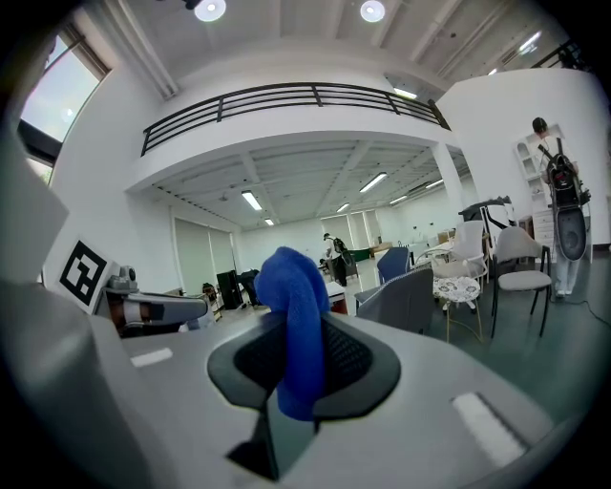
What is the distance between the camera and point (305, 234)? -> It's roughly 5.4 metres from the lens.
Checking: how far is point (282, 134) from my camera right now? -> The depth is 1.4 metres.
Calculate the distance from point (305, 234) to point (185, 198). -> Close to 3.9 metres.
